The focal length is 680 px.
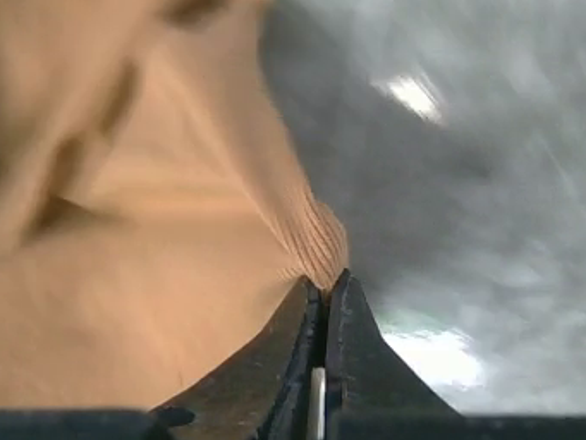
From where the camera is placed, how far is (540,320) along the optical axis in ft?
0.91

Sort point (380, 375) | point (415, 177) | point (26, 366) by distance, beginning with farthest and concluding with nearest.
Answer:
point (26, 366), point (415, 177), point (380, 375)

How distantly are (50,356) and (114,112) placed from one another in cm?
11.9

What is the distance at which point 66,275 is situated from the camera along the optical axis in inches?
13.13

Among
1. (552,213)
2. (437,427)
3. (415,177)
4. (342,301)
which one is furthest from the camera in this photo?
(415,177)

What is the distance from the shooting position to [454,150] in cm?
28.3

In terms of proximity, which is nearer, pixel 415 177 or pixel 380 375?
pixel 380 375

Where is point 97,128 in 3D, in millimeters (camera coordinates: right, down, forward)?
(-93, -44, 329)

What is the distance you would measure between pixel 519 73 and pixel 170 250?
0.17 meters

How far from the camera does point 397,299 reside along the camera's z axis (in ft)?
0.99

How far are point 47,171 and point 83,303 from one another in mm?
67

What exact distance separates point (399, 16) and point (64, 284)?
0.657 feet

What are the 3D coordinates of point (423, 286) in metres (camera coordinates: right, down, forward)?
(0.058, 0.029, 0.296)

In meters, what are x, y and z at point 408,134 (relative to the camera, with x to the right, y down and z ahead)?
(0.050, -0.037, 0.291)

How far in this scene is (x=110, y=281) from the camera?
1.054ft

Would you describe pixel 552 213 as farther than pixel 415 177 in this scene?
No

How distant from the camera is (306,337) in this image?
0.11 meters

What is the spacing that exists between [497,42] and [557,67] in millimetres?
27

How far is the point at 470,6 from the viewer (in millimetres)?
274

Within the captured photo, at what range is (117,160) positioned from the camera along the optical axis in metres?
0.31

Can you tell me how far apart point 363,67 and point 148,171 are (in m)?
0.10

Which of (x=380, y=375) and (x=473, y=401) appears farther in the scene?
(x=473, y=401)

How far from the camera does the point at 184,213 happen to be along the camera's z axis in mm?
300
